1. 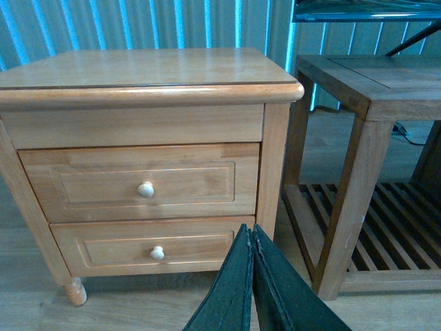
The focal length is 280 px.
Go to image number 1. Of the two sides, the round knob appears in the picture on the left.
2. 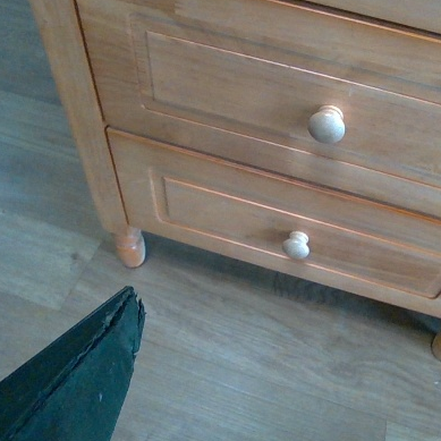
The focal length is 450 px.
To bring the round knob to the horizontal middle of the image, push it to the left.
